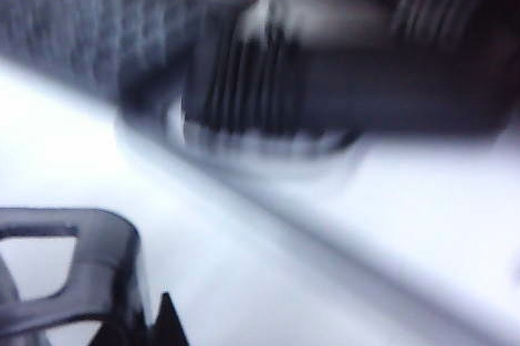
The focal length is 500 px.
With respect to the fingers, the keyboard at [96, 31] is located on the left.
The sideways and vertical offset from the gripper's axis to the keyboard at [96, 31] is 5.5 cm to the left and 4.0 cm down.
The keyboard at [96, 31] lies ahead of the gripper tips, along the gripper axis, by 22.4 cm.
